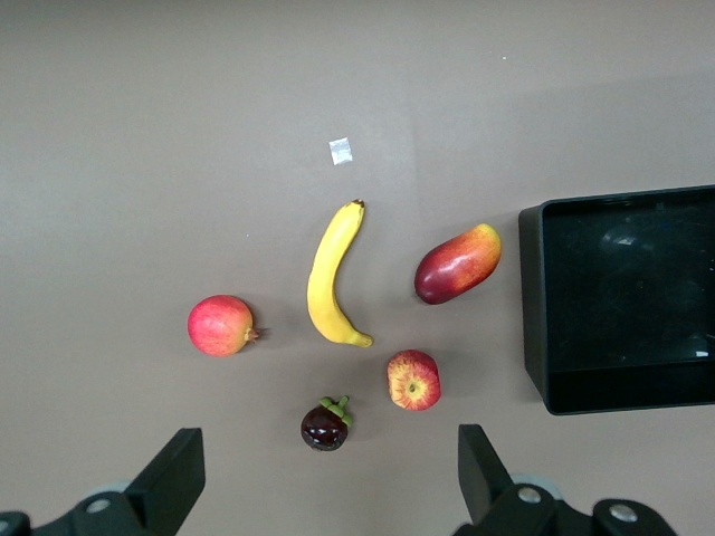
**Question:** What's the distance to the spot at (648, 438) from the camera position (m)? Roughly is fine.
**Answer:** Maybe 0.58 meters.

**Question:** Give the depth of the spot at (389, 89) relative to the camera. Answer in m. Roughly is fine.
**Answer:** Looks like 0.53 meters.

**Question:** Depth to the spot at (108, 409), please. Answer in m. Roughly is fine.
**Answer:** It's 0.61 meters away.

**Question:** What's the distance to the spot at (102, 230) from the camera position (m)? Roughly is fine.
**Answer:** It's about 0.57 meters away.

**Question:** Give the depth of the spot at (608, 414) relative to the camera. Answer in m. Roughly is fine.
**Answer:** It's 0.58 meters away.

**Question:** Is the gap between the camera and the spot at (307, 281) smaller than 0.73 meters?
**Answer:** Yes.

